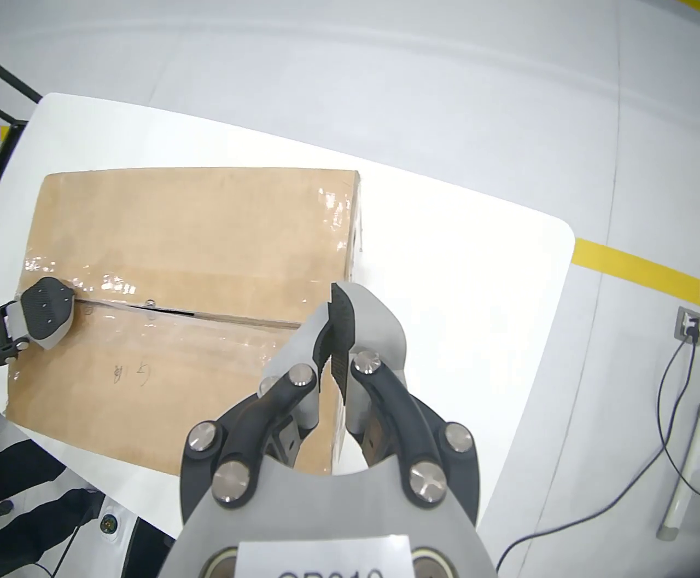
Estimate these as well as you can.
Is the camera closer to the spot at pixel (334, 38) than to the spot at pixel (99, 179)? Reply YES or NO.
NO
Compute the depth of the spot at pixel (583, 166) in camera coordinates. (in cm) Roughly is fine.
The depth is 86 cm.
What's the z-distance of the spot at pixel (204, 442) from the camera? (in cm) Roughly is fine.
The depth is 7 cm.
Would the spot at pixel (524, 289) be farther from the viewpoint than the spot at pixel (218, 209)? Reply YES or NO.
YES
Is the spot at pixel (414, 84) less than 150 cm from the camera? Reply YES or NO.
YES
